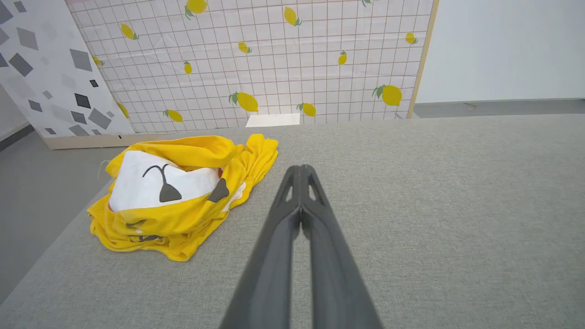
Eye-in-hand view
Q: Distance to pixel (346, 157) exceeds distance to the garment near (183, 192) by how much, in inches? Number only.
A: 4.7
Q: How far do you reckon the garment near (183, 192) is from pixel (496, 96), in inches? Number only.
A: 56.6
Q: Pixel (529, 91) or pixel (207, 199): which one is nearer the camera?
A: pixel (207, 199)
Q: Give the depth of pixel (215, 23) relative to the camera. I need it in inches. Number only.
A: 29.9
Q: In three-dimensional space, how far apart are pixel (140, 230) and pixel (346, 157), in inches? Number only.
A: 10.6
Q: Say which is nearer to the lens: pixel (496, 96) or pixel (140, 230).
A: pixel (140, 230)
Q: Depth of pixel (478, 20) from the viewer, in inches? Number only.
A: 34.2
